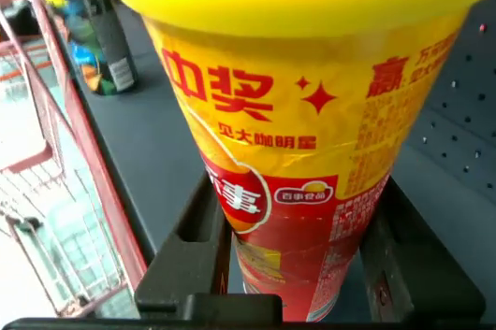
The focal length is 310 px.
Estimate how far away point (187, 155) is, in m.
0.325
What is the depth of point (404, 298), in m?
0.073
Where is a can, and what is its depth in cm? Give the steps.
Location: (84, 13)
Opposite edges: (67, 48), (122, 28)
Span in the image = √((122 − 67)² + (48 − 28)²) = 59 px
Real span ≈ 6.5 cm
Depth = focal length × real span ÷ span in the image = 310 × 6.5 ÷ 59 = 34.2 cm
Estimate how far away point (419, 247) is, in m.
0.082
